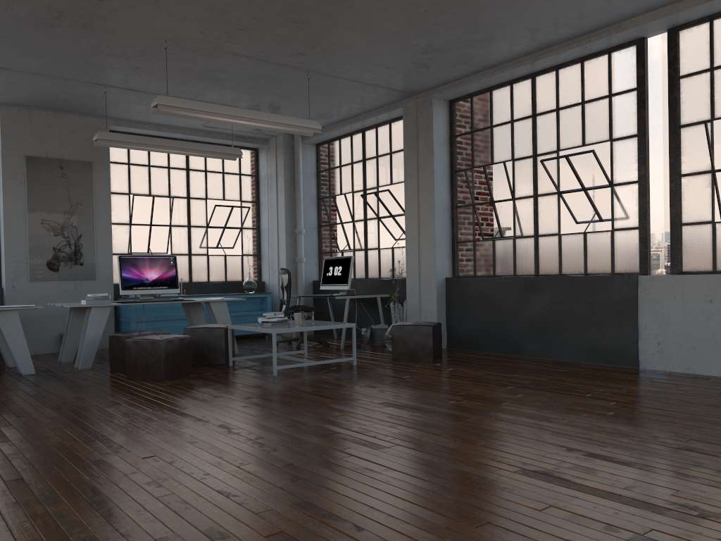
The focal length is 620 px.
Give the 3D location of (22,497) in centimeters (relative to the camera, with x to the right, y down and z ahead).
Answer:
(-147, 91, 271)

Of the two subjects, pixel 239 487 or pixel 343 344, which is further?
pixel 343 344

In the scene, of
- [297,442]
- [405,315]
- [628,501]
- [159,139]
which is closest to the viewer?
[628,501]

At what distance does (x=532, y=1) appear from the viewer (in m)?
5.35

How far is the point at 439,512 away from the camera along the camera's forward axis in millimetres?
2434

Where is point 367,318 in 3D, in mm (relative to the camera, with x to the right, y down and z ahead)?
(109, 456, 9222)

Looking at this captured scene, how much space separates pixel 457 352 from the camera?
7.52 m

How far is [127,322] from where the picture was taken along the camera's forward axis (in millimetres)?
8765

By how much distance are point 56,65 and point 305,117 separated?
11.3 ft

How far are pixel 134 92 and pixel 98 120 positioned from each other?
4.65 feet

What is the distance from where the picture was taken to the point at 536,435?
3569mm

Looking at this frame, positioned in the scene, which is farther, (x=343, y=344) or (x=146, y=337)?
(x=343, y=344)

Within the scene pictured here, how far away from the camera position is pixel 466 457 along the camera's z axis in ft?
10.4

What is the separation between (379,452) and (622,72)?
4853 millimetres

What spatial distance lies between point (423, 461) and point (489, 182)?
16.3 ft

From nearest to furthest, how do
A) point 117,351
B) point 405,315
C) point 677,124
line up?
point 677,124, point 117,351, point 405,315

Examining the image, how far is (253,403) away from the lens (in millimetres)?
4686

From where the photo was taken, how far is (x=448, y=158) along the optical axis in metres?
7.99

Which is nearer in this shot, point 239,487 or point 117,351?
point 239,487

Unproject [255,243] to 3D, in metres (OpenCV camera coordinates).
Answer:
(-1.80, -0.76, 10.65)

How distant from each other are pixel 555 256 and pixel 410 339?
6.02 ft

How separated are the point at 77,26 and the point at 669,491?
19.3ft

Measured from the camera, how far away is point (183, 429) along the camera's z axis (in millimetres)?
3899
